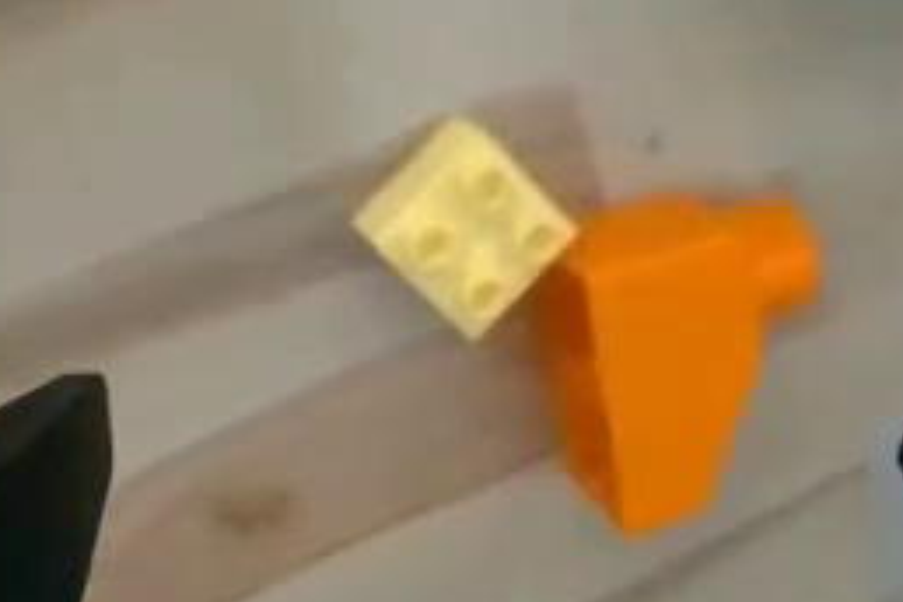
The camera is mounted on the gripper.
(1) Which of the two, the small pale yellow square block near (463,225) or the chunky orange plastic block near (673,278), is physically smaller?
Solution: The small pale yellow square block
(2) To bring the chunky orange plastic block near (673,278) to the small pale yellow square block near (463,225), is the motion to the right or to the left in the image?
Solution: Left
